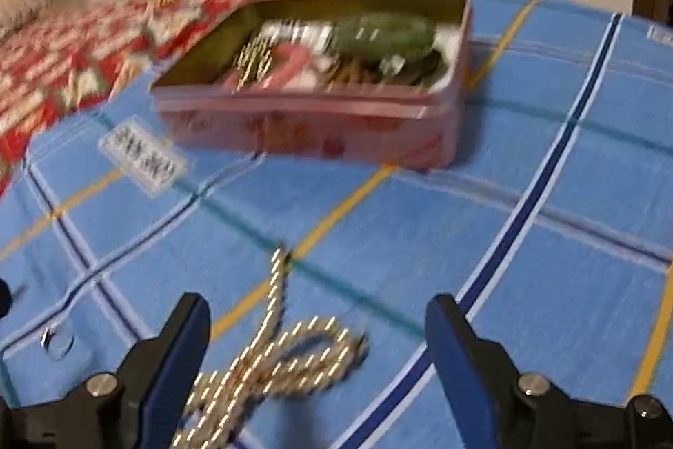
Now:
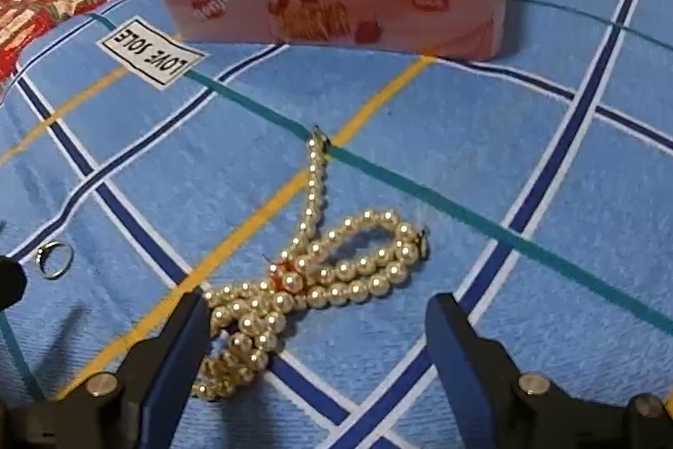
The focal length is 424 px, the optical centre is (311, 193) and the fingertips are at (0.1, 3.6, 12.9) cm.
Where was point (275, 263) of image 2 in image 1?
[238, 357]
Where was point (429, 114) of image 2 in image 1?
[380, 227]
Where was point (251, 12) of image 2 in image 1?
[231, 127]
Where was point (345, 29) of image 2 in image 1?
[314, 143]
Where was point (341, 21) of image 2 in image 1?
[311, 136]
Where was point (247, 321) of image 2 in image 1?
[211, 406]
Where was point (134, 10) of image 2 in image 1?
[133, 111]
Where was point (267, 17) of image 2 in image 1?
[245, 132]
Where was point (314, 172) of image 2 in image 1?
[276, 280]
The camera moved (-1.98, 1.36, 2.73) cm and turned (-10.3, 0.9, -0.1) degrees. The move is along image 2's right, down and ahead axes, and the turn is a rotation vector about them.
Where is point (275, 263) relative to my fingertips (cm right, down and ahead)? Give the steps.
Same point in image 1: (238, 357)
Lens distortion: too large to triangulate
Estimated depth ≈ 13.3 cm
Right of the camera = (x - centre x) × depth / focal length = (275 - 311) × 13.3 / 424 = -1.1 cm
Down from the camera = (y - centre y) × depth / focal length = (263 - 193) × 13.3 / 424 = 2.2 cm
From the fingertips = (right, down, depth) - fingertips = (-1.1, 2.2, 13.3) - (0.1, 3.6, 12.9) = (-1.2, -1.4, 0.4) cm
Between the fingers? maybe
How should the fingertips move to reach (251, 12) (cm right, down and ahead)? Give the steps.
Same point in image 1: (231, 127)
Lens distortion: too large to triangulate
Estimated depth ≈ 21.2 cm
Right of the camera ≈ -3.3 cm
Down from the camera ≈ -9.8 cm
From the fingertips = (right, down, depth) - fingertips = (-3.3, -9.8, 21.2) - (0.1, 3.6, 12.9) = (-3.4, -13.4, 8.3) cm
Between the fingers? no
